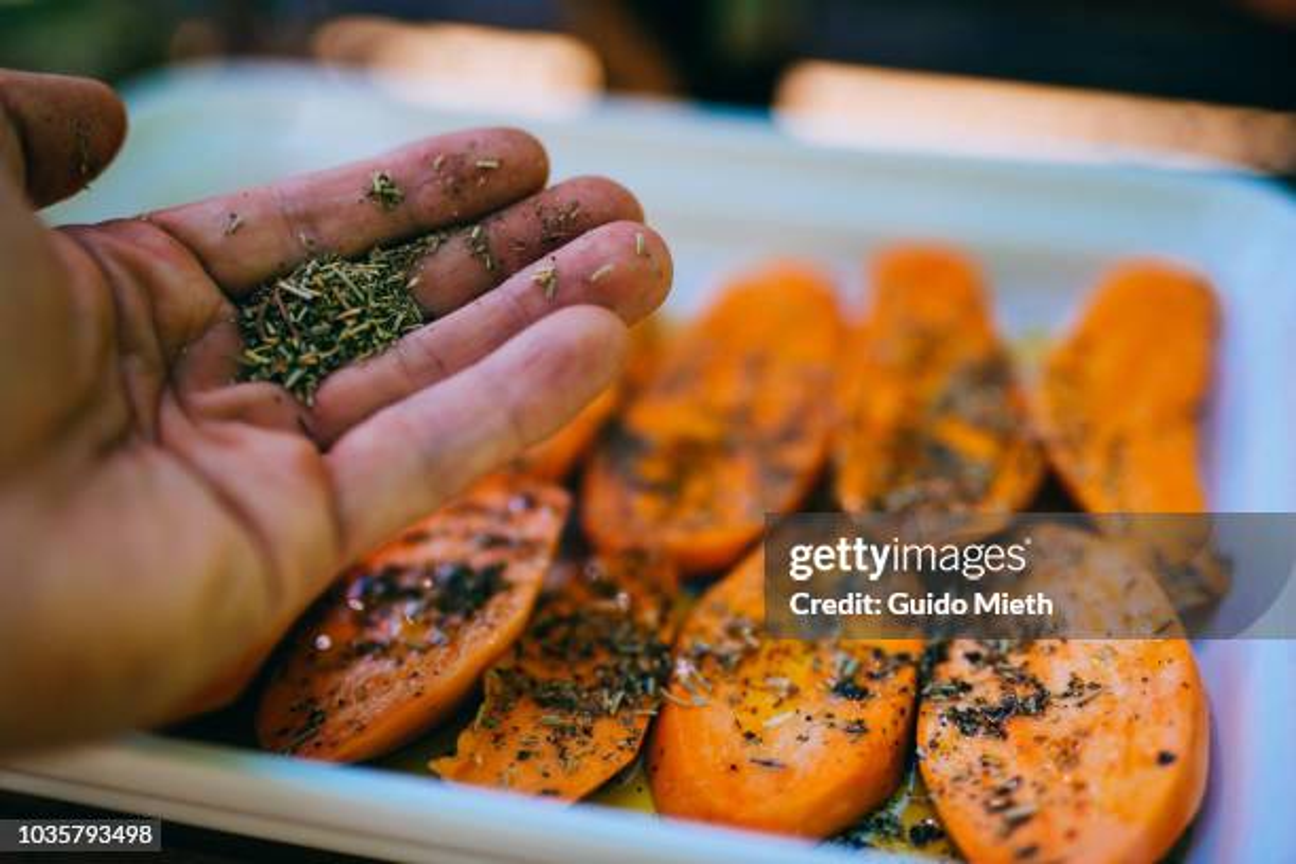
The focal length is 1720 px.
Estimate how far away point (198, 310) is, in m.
0.38
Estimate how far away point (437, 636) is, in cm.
39.5
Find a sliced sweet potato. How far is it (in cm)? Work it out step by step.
Pixel: (1140, 411)
Opposite edges: (1123, 267), (1178, 606)
Size in pixels = sqrt((1178 - 1123)^2 + (606 - 267)^2) = 343 px
Physical size: about 9.5 cm
Depth = focal length * physical size / size in pixels = 1720 * 9.5 / 343 = 47.6 cm
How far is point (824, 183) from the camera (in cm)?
57.0
